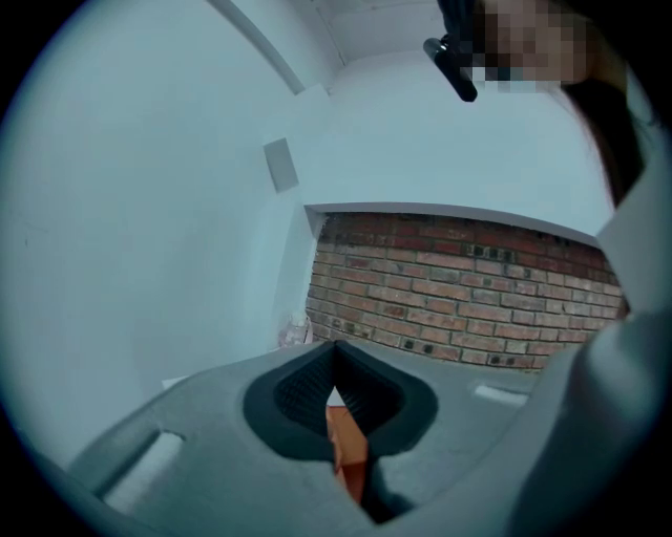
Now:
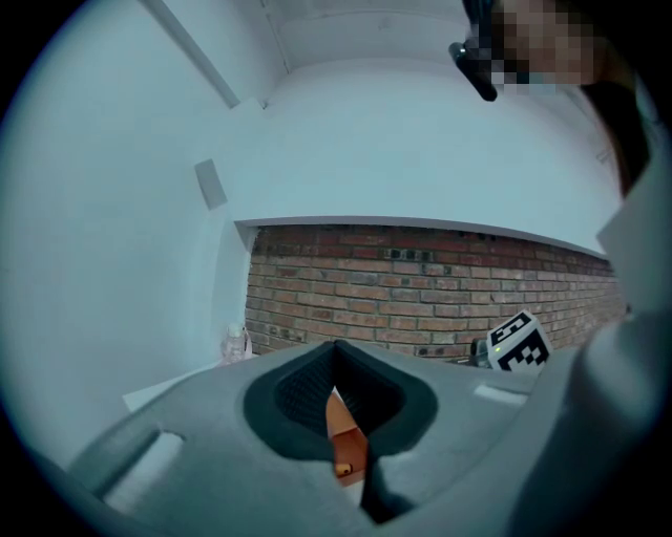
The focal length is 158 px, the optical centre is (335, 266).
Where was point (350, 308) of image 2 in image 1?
[427, 307]
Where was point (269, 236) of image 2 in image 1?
[338, 224]
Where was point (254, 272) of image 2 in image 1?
[320, 260]
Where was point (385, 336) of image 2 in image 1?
[461, 340]
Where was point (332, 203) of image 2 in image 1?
[419, 190]
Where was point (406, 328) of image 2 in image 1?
[483, 333]
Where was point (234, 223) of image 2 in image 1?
[304, 208]
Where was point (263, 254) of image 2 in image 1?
[331, 242]
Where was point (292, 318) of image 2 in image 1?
[360, 312]
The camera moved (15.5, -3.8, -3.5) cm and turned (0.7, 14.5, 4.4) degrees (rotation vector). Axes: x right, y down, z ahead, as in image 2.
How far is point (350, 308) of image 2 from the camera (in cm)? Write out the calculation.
Same point in image 1: (427, 307)
Lens distortion: too large to triangulate
Depth ≈ 67.1 cm
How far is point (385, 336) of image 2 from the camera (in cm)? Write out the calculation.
Same point in image 1: (461, 340)
Lens distortion: too large to triangulate
Depth ≈ 62.4 cm
